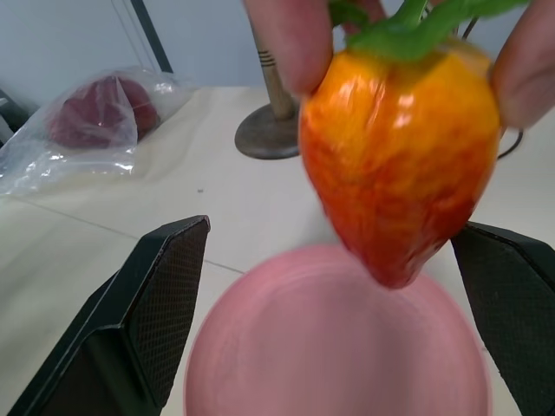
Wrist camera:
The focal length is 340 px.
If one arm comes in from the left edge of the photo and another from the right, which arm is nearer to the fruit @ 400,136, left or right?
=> Right
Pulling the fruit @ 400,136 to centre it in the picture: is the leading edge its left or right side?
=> Left
